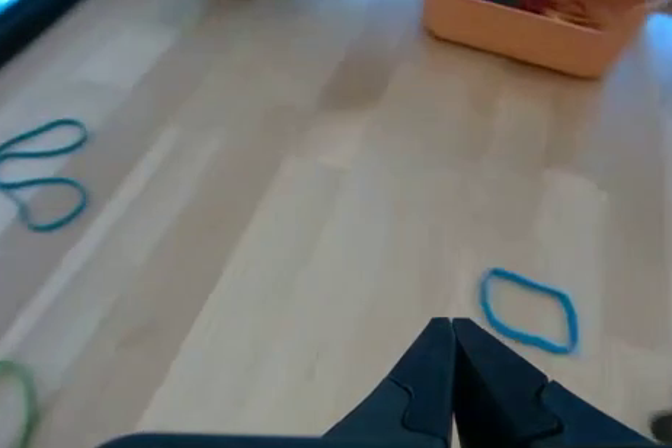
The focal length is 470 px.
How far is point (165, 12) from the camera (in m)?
0.420
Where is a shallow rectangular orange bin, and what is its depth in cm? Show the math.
Pixel: (578, 50)
Edges: (434, 34), (636, 34)
Apparent span = 636 - 434 = 202 px
True span: about 16.7 cm
Depth = focal length * true span / apparent span = 470 * 16.7 / 202 = 38.9 cm
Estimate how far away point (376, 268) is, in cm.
30.2
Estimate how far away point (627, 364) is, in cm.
28.3
